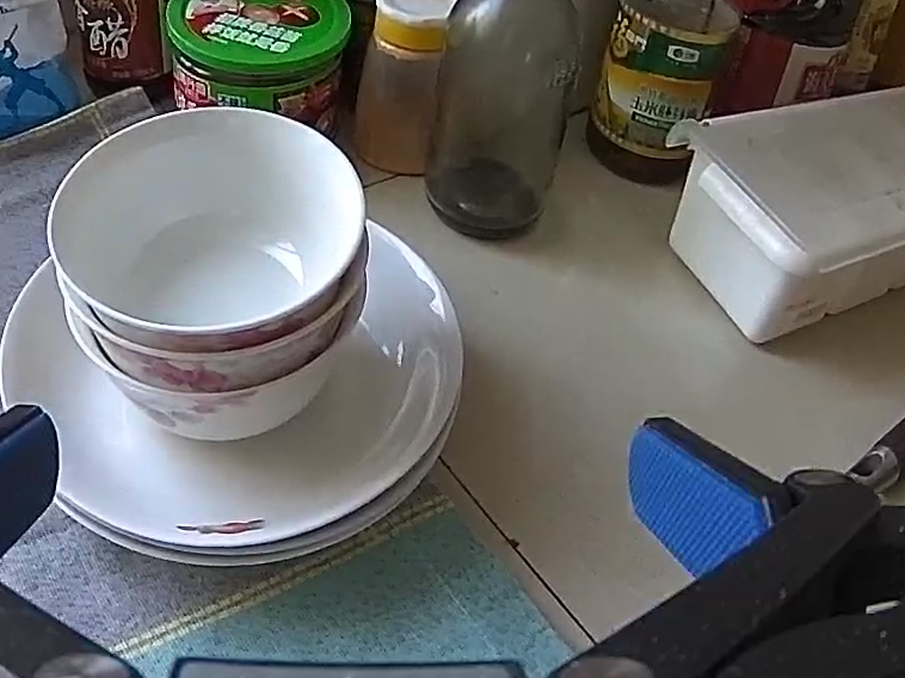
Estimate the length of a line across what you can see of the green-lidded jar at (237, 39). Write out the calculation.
Physical size ≈ 9.7 cm
Endpoints: (166, 26), (341, 58)
Size in pixels = √((341 − 166)² + (58 − 26)²) = 178 px
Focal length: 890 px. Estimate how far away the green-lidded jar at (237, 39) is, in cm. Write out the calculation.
Distance = focal length × physical size ÷ size in pixels = 890 × 9.7 ÷ 178 = 48.5 cm
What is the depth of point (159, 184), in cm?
33.7
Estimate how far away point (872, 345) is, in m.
0.422
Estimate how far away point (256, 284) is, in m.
0.330
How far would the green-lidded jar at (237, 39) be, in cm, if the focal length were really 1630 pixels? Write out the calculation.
Distance = focal length × physical size ÷ size in pixels = 1630 × 9.7 ÷ 178 = 88.8 cm
